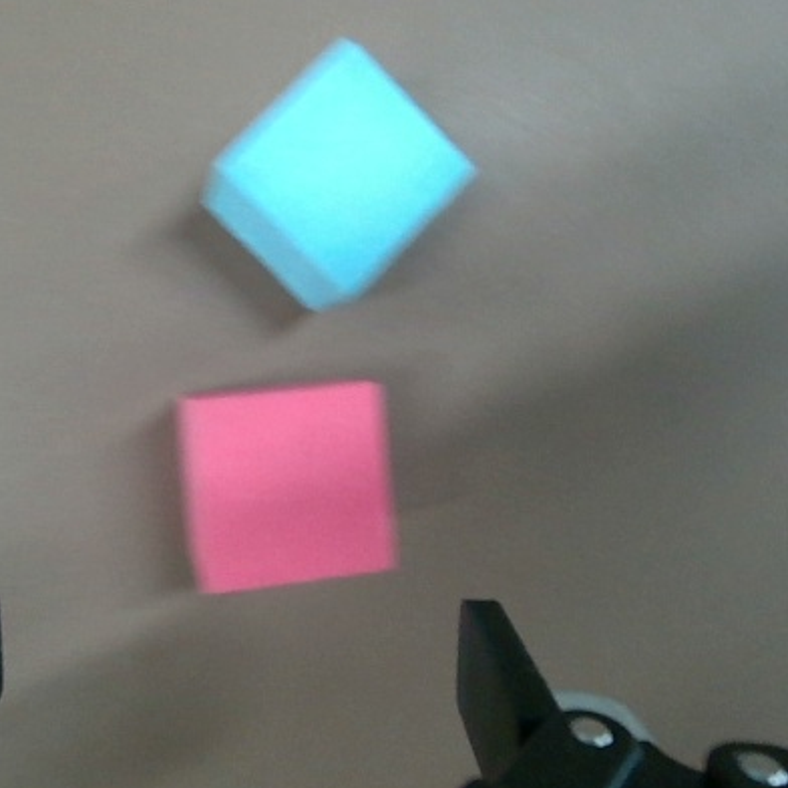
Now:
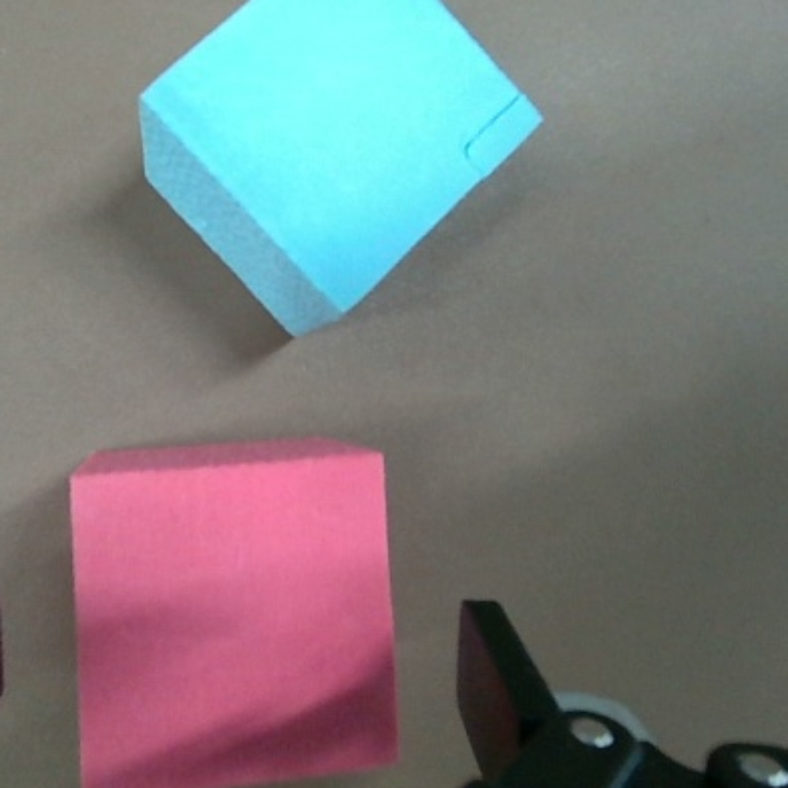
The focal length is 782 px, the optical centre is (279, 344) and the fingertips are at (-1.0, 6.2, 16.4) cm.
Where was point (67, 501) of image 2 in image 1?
[165, 427]
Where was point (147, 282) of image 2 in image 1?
[212, 277]
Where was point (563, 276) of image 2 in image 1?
[500, 264]
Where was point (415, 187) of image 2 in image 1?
[395, 215]
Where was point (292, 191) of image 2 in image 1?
[315, 219]
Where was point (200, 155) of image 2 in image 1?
[257, 200]
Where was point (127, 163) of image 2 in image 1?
[195, 198]
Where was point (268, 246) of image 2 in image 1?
[300, 255]
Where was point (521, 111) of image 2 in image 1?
[464, 166]
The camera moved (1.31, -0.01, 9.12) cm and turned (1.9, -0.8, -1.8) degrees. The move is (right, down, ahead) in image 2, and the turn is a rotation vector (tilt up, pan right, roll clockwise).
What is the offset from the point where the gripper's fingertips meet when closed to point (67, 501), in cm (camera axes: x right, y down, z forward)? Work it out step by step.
In image 1: (165, 427)
Lens distortion: small
Without the rotation = (165, 427) rotated by (-1.9, 0.8, 1.8) degrees = (173, 450)
Disparity in x = 173 − 67 = 106 px
Pixels from centre = 173 − 279 = -106 px
Depth = (focal length × move right − pixels from centre × move ahead) / disparity = (782 × 1.31 − (-106) × 9.12) / 106 = (1024.42 − (-966.72)) / 106 = 1991.14 / 106 = 18.8 cm
Right of the camera = (x − centre x) × depth / focal length = (67 − 279) × 18.8 / 782 = -5.1 cm
Down from the camera = (y − centre y) × depth / focal length = (501 − 344) × 18.8 / 782 = 3.8 cm
Offset = (right, down, depth) − fingertips = (-5.1, 3.8, 18.8) − (-1.0, 6.2, 16.4) = (-4.1, -2.4, 2.4) cm
If I closed now, would that point be between the fingertips? no
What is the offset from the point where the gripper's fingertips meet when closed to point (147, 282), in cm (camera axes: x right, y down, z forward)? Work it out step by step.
In image 1: (212, 277)
Lens distortion: small
Without the rotation = (212, 277) rotated by (-1.9, 0.8, 1.8) degrees = (225, 301)
Disparity in x = 225 − 147 = 78 px
Pixels from centre = 225 − 279 = -54 px
Depth = (focal length × move right − pixels from centre × move ahead) / disparity = (782 × 1.31 − (-54) × 9.12) / 78 = (1024.42 − (-492.48)) / 78 = 1516.9 / 78 = 19.4 cm
Right of the camera = (x − centre x) × depth / focal length = (147 − 279) × 19.4 / 782 = -3.3 cm
Down from the camera = (y − centre y) × depth / focal length = (282 − 344) × 19.4 / 782 = -1.5 cm
Offset = (right, down, depth) − fingertips = (-3.3, -1.5, 19.4) − (-1.0, 6.2, 16.4) = (-2.3, -7.7, 3.0) cm
If I closed now, would that point be between the fingertips? no
